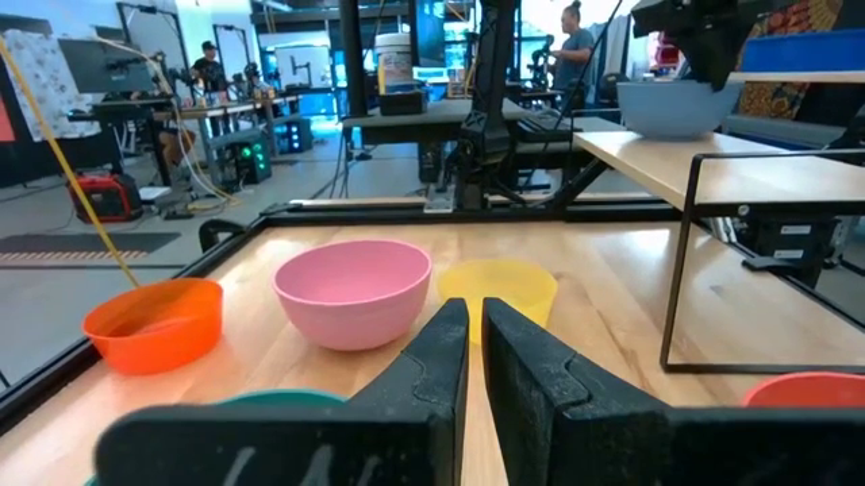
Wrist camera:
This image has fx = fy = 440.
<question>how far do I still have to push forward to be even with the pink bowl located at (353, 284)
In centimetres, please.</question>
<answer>34 centimetres.</answer>
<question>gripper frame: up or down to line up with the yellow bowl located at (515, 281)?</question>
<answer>Down.</answer>
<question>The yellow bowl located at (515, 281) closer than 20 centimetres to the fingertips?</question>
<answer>No.</answer>
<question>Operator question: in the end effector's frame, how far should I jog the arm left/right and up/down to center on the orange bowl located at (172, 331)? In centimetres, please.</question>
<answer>Left by 24 centimetres; down by 14 centimetres.</answer>
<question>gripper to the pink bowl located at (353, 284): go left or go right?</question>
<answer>Left.</answer>
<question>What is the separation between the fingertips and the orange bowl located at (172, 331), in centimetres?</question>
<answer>37 centimetres.</answer>
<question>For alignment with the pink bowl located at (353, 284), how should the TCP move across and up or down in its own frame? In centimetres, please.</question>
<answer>Left by 10 centimetres; down by 14 centimetres.</answer>
